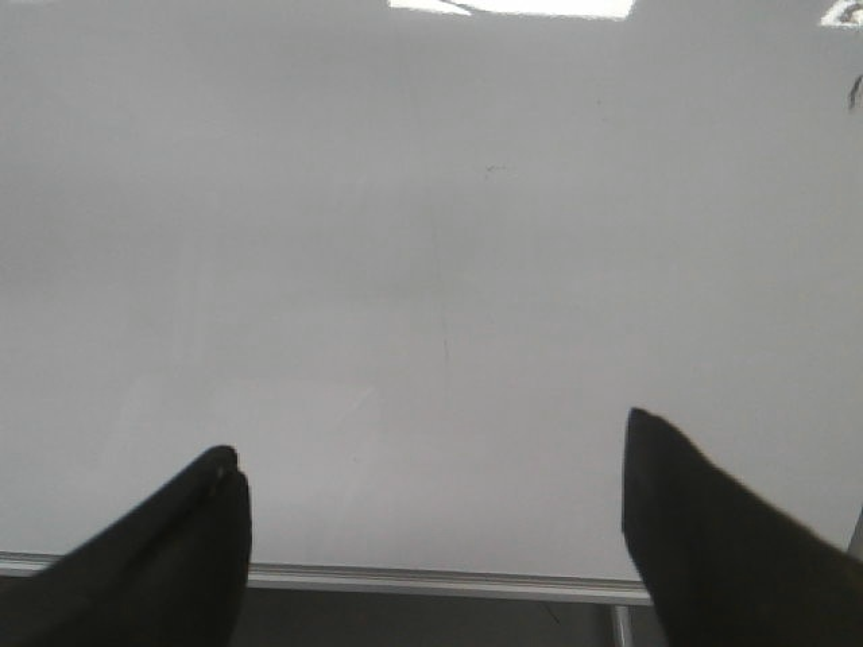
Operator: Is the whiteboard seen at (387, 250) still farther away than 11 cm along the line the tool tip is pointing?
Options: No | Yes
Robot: Yes
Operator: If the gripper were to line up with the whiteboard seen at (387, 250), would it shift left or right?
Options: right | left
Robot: left
